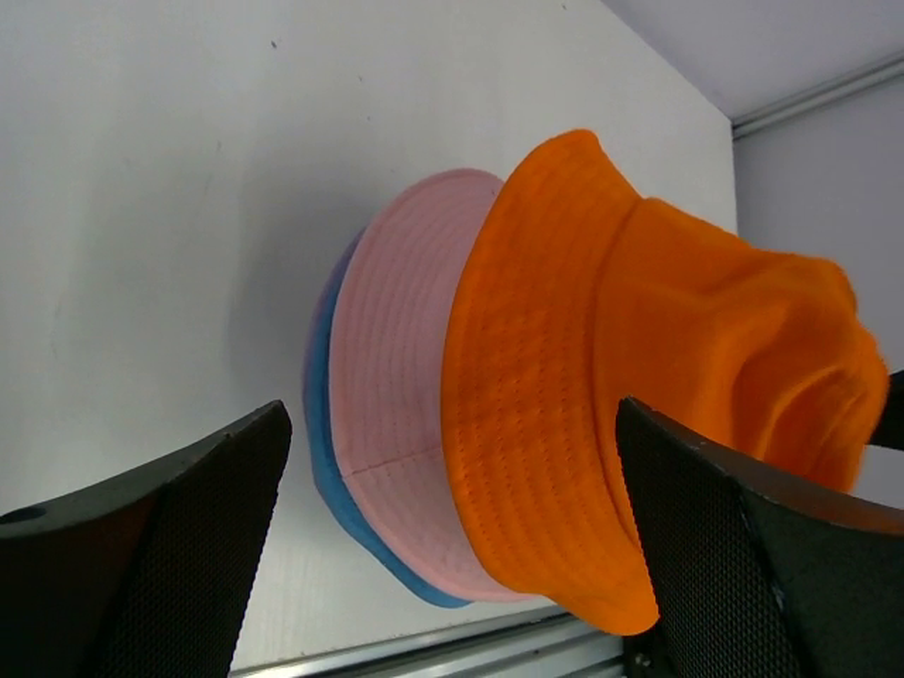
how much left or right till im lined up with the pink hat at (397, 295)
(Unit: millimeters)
left by 26mm
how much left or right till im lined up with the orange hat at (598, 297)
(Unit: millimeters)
right by 54mm
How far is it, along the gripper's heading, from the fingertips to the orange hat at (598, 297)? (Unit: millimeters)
60mm
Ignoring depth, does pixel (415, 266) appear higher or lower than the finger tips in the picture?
higher
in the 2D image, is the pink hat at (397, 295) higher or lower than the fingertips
higher
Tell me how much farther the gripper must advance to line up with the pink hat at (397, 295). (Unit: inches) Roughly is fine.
4in
